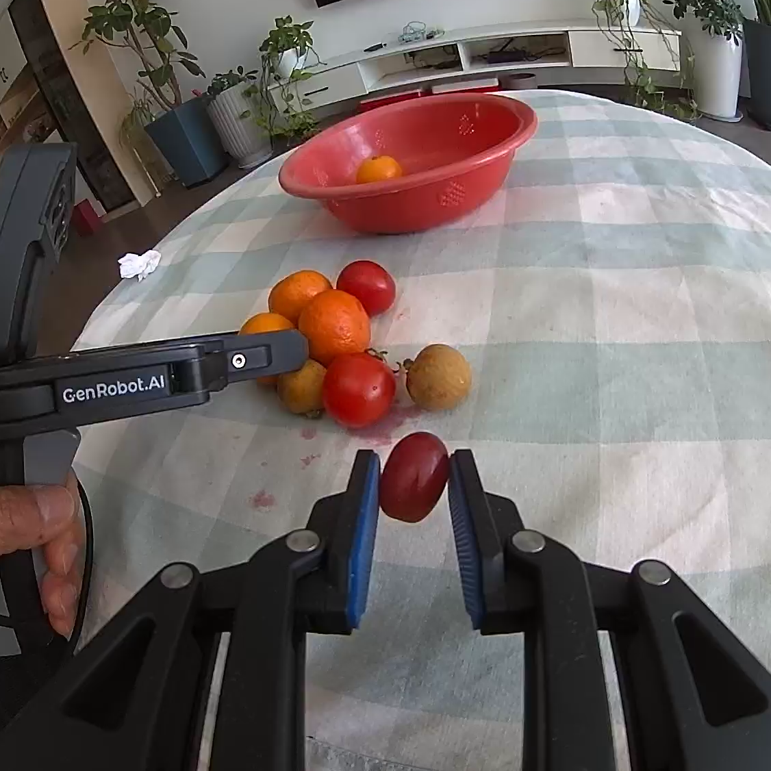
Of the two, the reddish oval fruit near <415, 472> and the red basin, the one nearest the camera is the reddish oval fruit.
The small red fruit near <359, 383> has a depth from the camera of 7 in.
